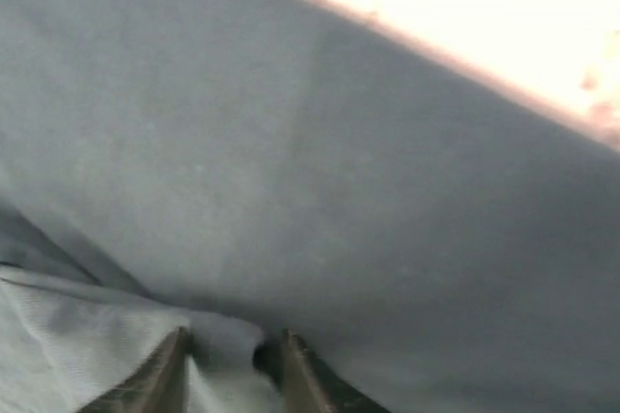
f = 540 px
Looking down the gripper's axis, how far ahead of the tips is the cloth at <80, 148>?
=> About 6.8 centimetres, forward only.
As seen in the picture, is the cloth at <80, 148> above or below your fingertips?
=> The cloth at <80, 148> appears above the fingertips in the picture.
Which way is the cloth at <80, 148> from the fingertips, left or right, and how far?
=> Roughly 5.1 centimetres to the left.
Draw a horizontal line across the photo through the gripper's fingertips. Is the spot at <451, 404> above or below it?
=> In the photo, the spot at <451, 404> is below the gripper's fingertips.
